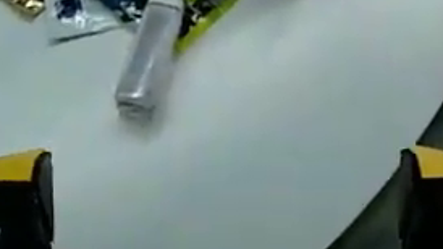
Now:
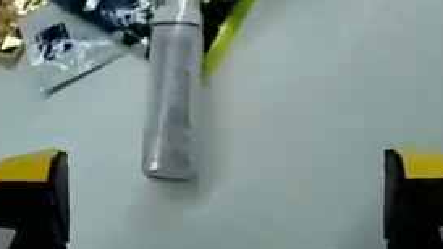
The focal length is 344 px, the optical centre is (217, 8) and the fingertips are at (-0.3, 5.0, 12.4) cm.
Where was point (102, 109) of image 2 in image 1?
[95, 61]
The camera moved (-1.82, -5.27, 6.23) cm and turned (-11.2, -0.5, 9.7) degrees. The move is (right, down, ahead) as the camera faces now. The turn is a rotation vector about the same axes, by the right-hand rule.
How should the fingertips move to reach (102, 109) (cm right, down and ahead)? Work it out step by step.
Same point in image 1: (95, 61)
Lens distortion: large, but it mostly cancels out here
With the camera's turn undone = (95, 61) rotated by (11.2, 0.5, -9.7) degrees = (105, 13)
Parallax in y = 13 - 109 = -96 px
Pixels from centre = 13 - 8 = 5 px
Depth = (focal length * move down - pixels from centre * move ahead) / parallax = (344 * (-5.27) - 5 * 6.23) / (-96) = (-1812.88 - 31.15) / (-96) = -1844.03 / (-96) = 19.2 cm
Right of the camera ~ -6.9 cm
Down from the camera ~ 6.0 cm
Offset = (right, down, depth) - fingertips = (-6.9, 6.0, 19.2) - (-0.3, 5.0, 12.4) = (-6.6, 1.0, 6.8) cm
Is that point where the fingertips would close? no
